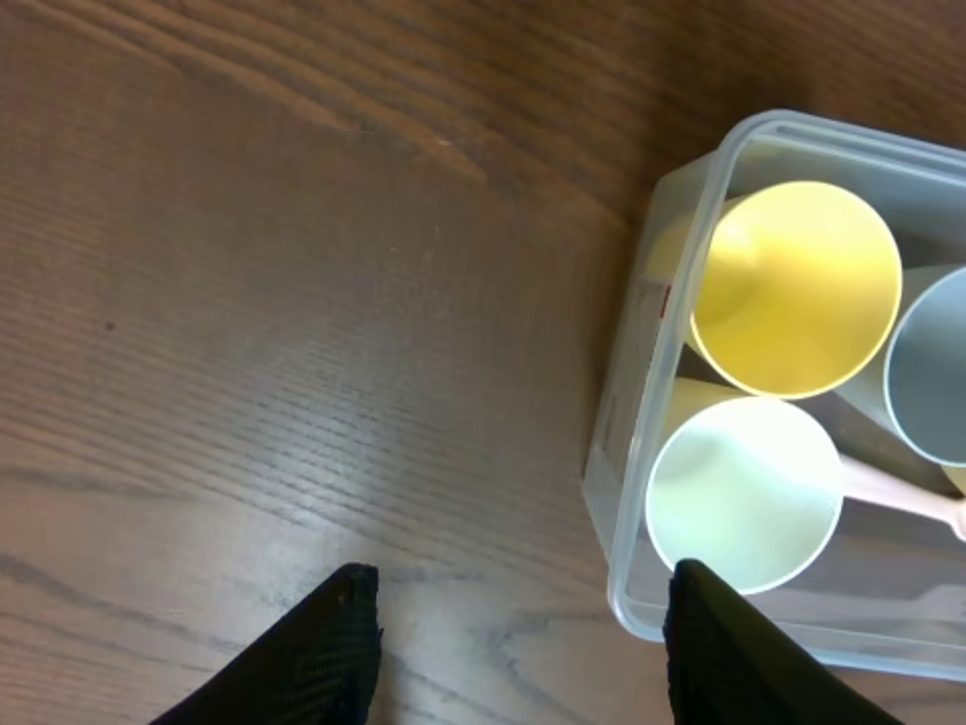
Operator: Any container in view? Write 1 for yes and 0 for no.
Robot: 1
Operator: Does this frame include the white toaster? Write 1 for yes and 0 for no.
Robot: 0
